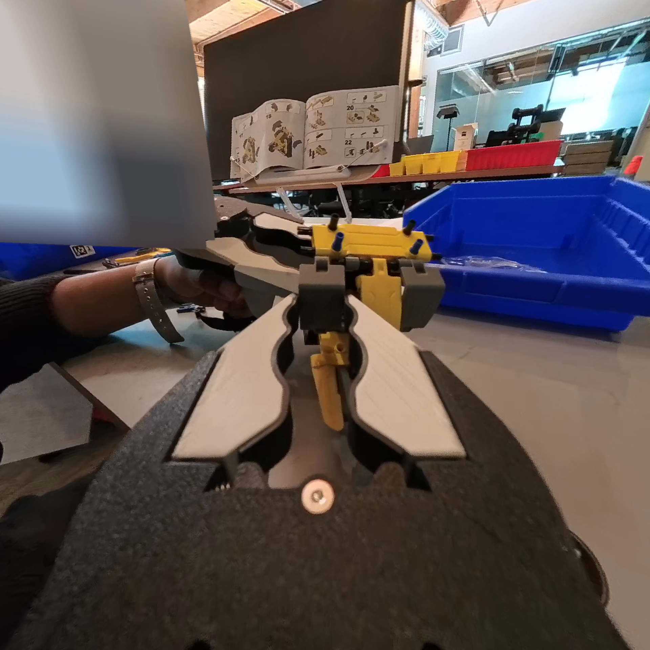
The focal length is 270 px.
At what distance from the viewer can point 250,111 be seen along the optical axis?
0.587 m

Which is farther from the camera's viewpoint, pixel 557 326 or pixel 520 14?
pixel 520 14

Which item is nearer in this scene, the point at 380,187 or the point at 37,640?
the point at 37,640

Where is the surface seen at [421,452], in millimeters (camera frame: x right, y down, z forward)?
(23, 30, 64)

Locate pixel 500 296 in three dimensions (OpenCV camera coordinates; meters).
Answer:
(0.167, -0.027, 0.260)

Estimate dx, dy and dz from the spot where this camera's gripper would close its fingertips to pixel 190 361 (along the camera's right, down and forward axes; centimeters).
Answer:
(-13.1, 5.0, 11.4)

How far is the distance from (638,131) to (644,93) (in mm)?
562

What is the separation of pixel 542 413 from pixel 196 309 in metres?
0.362

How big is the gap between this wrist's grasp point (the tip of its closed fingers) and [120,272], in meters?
0.253

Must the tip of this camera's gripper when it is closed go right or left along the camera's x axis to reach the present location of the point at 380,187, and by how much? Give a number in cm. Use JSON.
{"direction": "right", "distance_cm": 37.6}

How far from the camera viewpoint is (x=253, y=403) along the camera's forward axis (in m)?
0.076

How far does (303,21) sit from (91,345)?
0.670m

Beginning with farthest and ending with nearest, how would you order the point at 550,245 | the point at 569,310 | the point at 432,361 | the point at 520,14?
the point at 520,14 > the point at 550,245 > the point at 569,310 > the point at 432,361

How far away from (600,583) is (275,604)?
0.487 ft

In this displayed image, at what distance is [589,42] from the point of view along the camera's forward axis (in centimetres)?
459.0

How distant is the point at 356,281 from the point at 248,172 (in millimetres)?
570

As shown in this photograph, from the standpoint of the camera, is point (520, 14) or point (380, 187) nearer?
point (380, 187)

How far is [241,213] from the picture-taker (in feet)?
0.759

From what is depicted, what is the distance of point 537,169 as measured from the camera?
4.368 ft

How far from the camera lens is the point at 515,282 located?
248 mm

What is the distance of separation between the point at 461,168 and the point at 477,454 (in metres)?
1.928

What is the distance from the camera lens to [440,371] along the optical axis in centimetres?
8.7

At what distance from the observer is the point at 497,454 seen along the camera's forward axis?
64mm

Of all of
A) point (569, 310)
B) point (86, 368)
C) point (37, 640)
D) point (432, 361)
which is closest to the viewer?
point (37, 640)

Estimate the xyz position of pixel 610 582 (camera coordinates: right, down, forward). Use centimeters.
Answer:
(11.4, 10.3, 10.8)

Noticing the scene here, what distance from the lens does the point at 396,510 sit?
5.0cm

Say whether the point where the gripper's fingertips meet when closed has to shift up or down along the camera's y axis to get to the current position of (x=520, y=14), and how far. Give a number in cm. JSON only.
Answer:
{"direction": "up", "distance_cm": 535.7}
